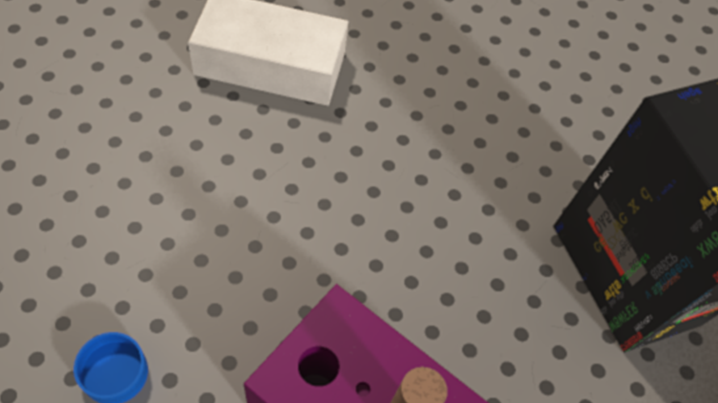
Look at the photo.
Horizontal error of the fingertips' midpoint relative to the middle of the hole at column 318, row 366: 7.7 centimeters
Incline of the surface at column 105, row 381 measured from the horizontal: 0 degrees
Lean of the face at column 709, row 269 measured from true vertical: 0 degrees
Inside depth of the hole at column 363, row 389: 0.4 centimeters
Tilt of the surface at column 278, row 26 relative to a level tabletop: 0 degrees
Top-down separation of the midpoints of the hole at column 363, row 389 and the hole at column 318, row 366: 2.3 centimeters
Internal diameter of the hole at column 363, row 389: 0.7 centimeters
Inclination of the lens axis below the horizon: 58 degrees
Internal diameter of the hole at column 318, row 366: 2.0 centimeters
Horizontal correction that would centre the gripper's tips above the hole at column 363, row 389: 7.0 centimeters
